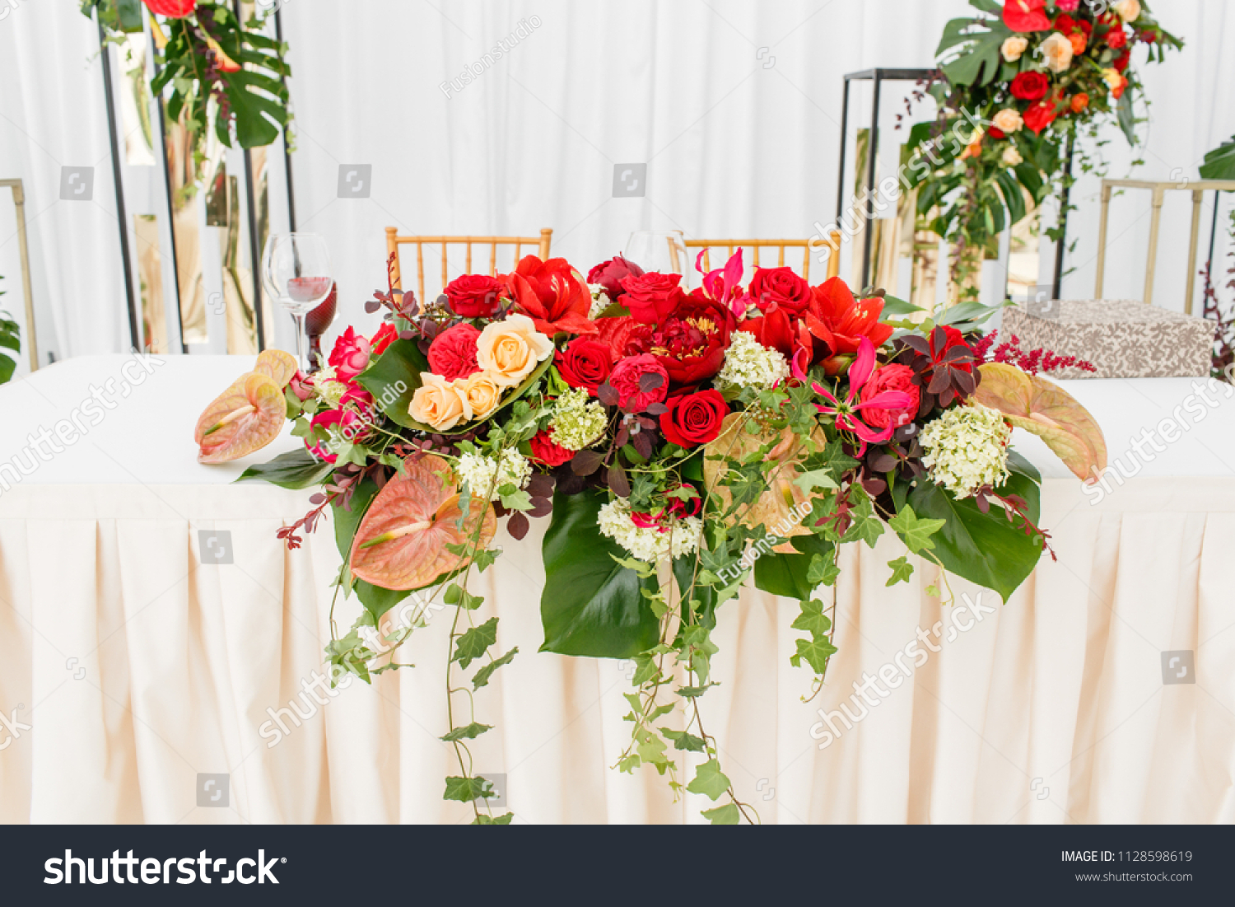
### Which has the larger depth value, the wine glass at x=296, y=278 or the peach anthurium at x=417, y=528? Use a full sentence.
Of the wine glass at x=296, y=278 and the peach anthurium at x=417, y=528, the one sitting further away is the wine glass.

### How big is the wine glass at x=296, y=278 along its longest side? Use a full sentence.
Lengthwise, the wine glass at x=296, y=278 comes in at around 0.6 ft.

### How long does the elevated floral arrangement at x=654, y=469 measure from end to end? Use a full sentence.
In the real world, the longest dimension of the elevated floral arrangement at x=654, y=469 is about 3.2 ft.

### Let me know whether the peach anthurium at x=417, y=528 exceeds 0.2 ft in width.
Yes

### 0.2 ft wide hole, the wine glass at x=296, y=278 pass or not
No

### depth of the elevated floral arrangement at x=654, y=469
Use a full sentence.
From the viewpoint of this photo, the elevated floral arrangement at x=654, y=469 is 4.5 ft away.

